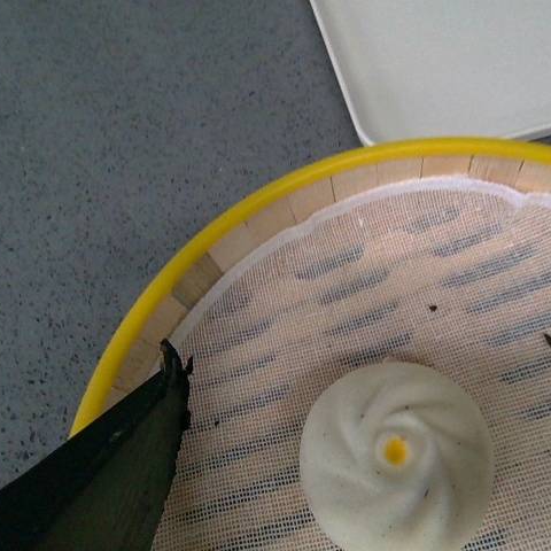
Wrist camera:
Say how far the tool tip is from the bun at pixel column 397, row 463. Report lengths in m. 0.033 meters
